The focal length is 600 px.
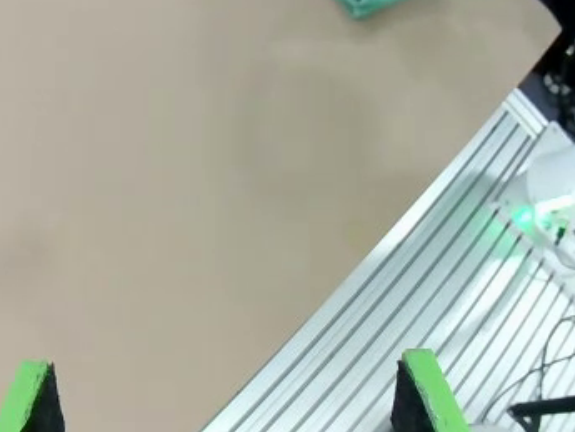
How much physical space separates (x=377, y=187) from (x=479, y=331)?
318mm

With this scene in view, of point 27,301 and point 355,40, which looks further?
point 355,40

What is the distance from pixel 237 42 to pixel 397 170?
25.7 cm

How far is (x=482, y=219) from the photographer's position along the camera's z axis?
95.0cm

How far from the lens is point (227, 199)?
67.2cm

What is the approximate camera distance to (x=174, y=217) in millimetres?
648

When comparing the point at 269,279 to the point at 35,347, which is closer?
the point at 35,347

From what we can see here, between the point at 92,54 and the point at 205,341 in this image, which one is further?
the point at 92,54

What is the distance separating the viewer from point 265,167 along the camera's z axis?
69.9 cm

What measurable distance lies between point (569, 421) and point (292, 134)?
2.172 ft

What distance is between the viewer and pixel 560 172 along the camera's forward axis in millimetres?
914

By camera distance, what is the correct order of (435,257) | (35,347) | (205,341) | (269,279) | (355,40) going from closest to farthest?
(35,347), (205,341), (269,279), (355,40), (435,257)

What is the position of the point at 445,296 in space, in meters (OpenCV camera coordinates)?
(0.239, 0.120, 0.888)

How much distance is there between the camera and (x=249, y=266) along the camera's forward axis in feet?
2.159

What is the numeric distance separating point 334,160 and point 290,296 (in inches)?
6.94

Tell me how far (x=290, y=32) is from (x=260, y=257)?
1.003 ft

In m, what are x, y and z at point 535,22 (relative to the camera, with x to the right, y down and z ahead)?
(0.429, -0.324, 0.941)

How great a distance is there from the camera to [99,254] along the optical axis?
61.0cm

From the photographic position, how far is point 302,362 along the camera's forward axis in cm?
78.7

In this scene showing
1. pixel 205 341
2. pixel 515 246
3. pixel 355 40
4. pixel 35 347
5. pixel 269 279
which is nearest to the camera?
pixel 35 347

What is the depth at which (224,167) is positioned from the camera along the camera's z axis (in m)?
0.682

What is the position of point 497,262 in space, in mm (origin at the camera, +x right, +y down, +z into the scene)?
(339, 75, 937)

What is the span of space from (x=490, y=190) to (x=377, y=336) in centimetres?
32.8
